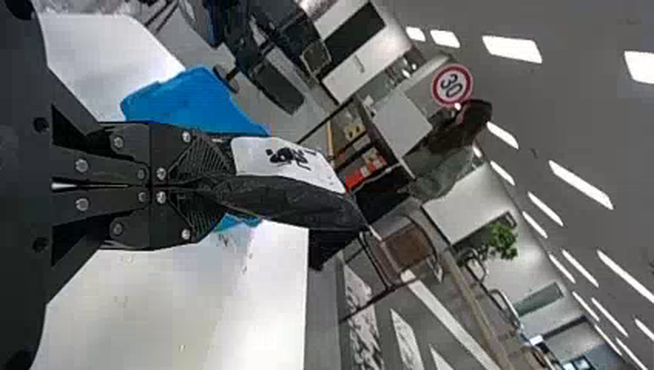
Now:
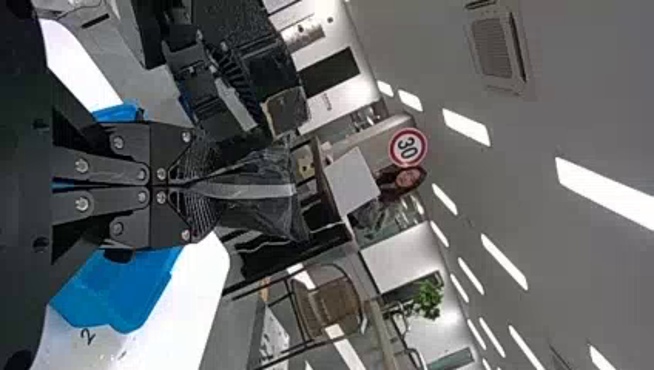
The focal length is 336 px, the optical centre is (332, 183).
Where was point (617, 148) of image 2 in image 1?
out of view
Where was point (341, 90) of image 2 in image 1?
[371, 48]
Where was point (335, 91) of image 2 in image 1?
[365, 51]
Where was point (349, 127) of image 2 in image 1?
[385, 85]
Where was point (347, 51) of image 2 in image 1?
[369, 6]
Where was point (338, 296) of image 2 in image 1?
[410, 240]
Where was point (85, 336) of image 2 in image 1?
[221, 238]
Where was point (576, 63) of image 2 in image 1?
out of view
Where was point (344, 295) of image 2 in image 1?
[416, 238]
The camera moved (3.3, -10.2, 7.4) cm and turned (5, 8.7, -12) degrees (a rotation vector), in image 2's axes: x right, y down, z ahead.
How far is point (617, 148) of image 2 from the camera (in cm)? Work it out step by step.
Match in image 1: out of view, so can't triangulate
Estimated depth ≈ 215.4 cm
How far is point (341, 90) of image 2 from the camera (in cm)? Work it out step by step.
Match in image 1: (371, 48)
Lens distortion: small
With the camera's turn undone = (371, 48) rotated by (-5, -8.7, 12) degrees = (343, 87)
Parallax in y = 87 − 90 = -3 px, too small to triangulate
Estimated depth ≈ 762.2 cm
